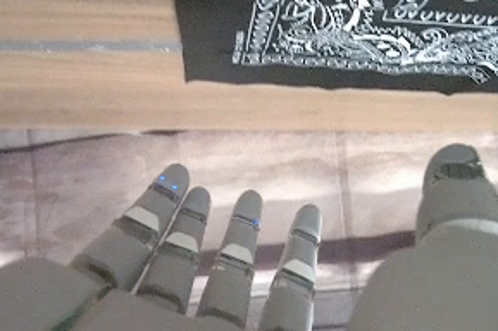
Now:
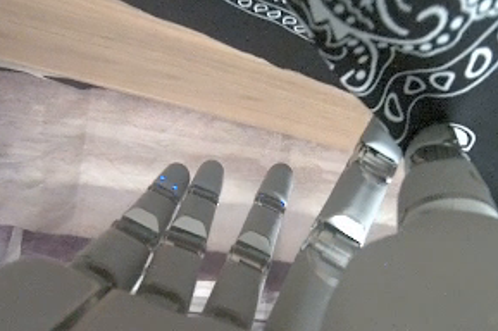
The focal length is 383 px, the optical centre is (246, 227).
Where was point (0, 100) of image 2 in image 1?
[112, 159]
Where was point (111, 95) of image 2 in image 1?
[193, 134]
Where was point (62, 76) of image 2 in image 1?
[154, 129]
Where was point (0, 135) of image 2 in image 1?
[118, 186]
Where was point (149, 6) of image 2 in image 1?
[242, 74]
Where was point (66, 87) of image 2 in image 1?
[158, 136]
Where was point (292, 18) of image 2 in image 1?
[350, 59]
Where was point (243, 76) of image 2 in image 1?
[307, 99]
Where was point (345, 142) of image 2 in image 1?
[391, 125]
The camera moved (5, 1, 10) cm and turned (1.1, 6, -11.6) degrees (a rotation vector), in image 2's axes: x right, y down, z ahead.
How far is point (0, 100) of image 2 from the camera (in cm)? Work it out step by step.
Same point in image 1: (112, 159)
Lens distortion: small, but non-square pixels can throw off triangulation
Estimated depth ≈ 44.7 cm
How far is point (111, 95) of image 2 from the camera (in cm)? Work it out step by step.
Same point in image 1: (193, 134)
Lens distortion: small, but non-square pixels can throw off triangulation
Estimated depth ≈ 45.6 cm
